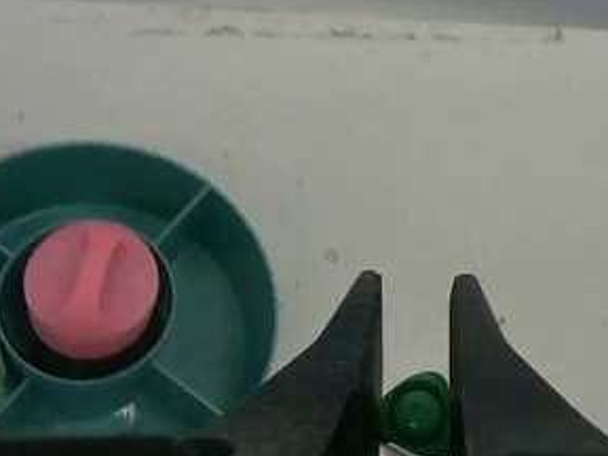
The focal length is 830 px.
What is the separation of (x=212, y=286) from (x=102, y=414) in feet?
0.279

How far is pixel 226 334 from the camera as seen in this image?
42.1cm

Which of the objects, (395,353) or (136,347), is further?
(395,353)

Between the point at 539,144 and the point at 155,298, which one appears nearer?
the point at 155,298

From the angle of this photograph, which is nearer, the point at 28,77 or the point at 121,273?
the point at 121,273

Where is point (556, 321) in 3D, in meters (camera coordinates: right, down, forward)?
(0.154, 0.058, 0.488)

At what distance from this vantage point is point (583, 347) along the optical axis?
486mm

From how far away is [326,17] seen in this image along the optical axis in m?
0.529

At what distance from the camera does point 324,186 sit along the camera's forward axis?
1.600 feet

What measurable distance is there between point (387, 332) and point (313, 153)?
0.114 meters

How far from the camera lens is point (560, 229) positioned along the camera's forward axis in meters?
0.510

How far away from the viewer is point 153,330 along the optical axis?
0.320 meters

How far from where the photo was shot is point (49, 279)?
28.7 centimetres

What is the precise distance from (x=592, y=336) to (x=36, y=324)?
33.0 cm

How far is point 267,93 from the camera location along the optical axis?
50.1 centimetres

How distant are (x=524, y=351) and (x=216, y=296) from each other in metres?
0.183

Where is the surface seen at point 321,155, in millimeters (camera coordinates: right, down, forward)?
(12, -43, 494)

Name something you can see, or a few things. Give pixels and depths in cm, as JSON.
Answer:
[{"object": "green-capped pen", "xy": [416, 414], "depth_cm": 11.4}]
